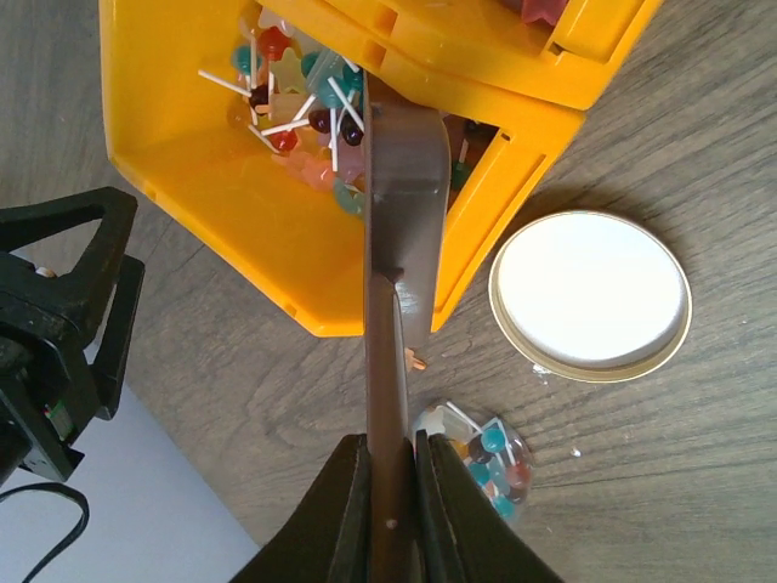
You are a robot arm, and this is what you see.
The physical width of the container at pixel (589, 294) comes out to 0.086 meters.
